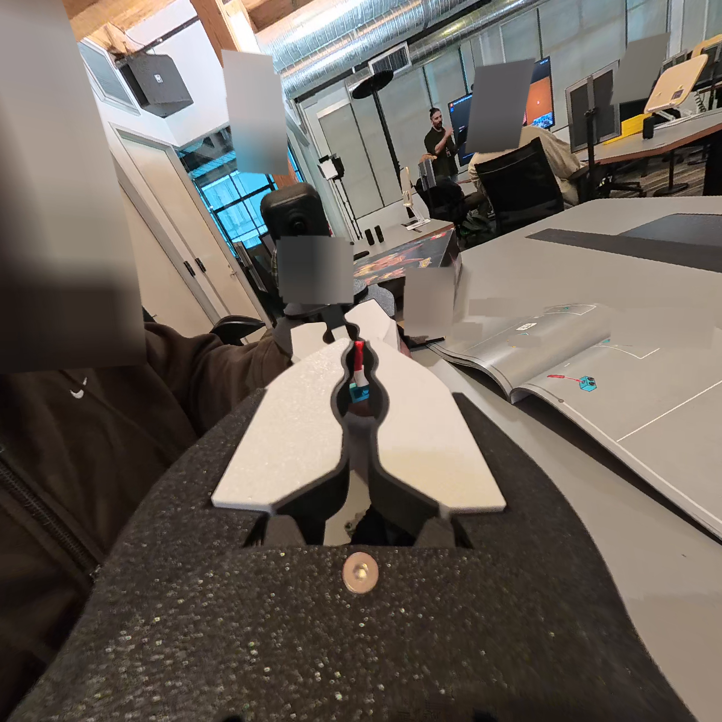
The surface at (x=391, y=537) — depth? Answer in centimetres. Roughly 20.0 centimetres from the viewpoint.
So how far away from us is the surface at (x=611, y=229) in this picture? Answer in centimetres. The depth is 49.9 centimetres.
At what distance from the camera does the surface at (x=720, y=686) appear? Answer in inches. I'd say 4.3 inches.
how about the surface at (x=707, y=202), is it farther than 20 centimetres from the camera yes
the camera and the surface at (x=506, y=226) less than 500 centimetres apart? yes
